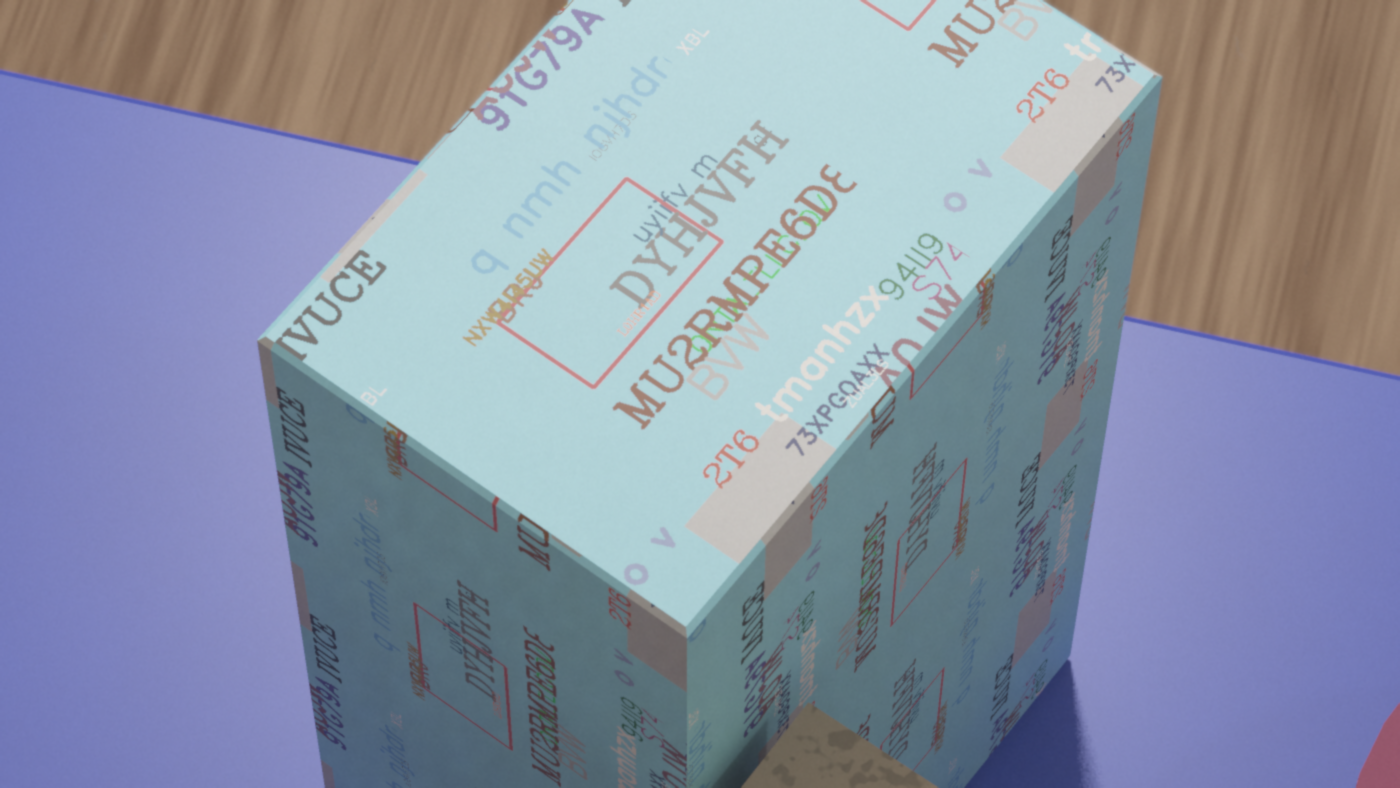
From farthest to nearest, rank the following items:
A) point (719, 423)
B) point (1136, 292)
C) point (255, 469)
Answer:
point (1136, 292) > point (255, 469) > point (719, 423)

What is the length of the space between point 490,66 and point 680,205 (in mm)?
1040

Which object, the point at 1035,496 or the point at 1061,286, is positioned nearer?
the point at 1061,286

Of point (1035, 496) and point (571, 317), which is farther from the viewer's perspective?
point (1035, 496)

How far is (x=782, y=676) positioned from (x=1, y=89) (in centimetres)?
23.5

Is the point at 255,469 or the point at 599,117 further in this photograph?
the point at 255,469

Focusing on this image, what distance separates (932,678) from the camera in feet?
2.292

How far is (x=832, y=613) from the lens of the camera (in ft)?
2.077

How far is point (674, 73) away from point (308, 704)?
0.176 meters

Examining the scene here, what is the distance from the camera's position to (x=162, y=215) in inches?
31.59

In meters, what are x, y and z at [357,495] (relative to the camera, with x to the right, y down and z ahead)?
(-0.042, 0.012, 0.620)

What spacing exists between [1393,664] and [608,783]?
17.2 cm

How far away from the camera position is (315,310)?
0.603 meters

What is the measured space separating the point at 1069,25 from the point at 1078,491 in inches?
4.11

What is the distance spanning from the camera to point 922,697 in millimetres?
700

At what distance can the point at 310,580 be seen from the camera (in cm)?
65.5

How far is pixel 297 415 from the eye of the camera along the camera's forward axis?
61.2cm

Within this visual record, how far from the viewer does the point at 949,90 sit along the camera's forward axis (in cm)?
61.8

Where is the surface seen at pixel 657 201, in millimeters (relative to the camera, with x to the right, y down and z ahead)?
(-5, -23, 611)

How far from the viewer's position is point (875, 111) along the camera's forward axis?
24.28 inches

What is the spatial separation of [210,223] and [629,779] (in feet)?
0.646

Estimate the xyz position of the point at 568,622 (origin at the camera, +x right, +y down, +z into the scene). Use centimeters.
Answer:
(-1.6, 2.7, 60.5)

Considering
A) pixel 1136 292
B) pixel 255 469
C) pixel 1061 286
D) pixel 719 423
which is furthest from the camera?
pixel 1136 292
